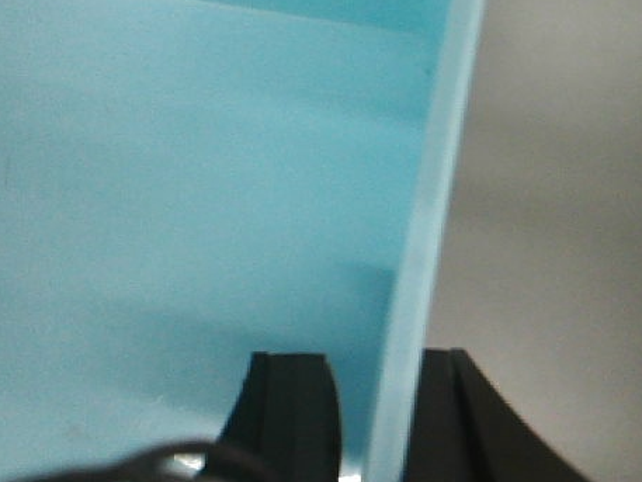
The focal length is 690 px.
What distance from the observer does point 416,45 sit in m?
0.203

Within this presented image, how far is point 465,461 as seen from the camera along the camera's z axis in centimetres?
8.8

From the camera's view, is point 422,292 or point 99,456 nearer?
point 422,292

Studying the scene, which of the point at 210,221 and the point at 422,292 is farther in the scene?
the point at 210,221

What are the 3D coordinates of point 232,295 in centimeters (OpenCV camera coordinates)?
(-2.5, 1.6, 20.0)

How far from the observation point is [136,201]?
201 mm

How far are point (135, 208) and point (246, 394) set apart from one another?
0.110 m

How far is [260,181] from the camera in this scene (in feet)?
0.654

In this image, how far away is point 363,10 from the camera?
0.645 feet

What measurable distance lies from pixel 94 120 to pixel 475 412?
151 millimetres

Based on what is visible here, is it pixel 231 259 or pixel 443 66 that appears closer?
pixel 443 66

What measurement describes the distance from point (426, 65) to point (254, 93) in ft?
0.168

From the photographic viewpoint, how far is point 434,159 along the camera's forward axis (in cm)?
10.8

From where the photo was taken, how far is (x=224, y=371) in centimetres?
20.0

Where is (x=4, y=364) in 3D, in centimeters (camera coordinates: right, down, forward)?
(-8.9, 3.5, 20.3)

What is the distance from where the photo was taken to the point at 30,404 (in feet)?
0.663

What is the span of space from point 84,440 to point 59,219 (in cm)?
6.3

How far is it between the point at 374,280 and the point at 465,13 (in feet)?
0.354

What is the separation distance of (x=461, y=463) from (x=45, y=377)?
0.149 metres

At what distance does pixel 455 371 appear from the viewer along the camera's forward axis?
0.347 ft

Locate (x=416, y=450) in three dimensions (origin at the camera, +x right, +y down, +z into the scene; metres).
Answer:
(0.012, 0.027, 0.090)
